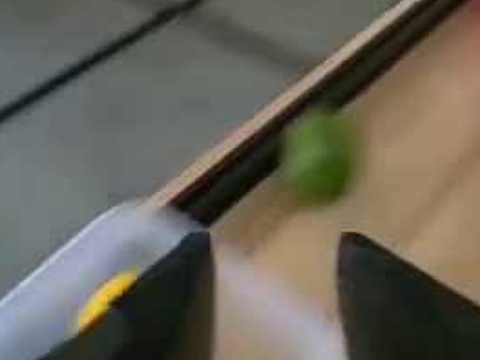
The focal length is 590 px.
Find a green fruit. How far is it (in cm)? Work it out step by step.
Pixel: (320, 139)
Endpoints: (319, 110), (319, 200)
Apparent span = 200 - 110 = 90 px
True span ~ 5.3 cm
Depth = focal length * true span / apparent span = 590 * 5.3 / 90 = 34.7 cm
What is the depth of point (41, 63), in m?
2.019
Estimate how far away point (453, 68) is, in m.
0.439
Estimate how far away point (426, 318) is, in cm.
7.2
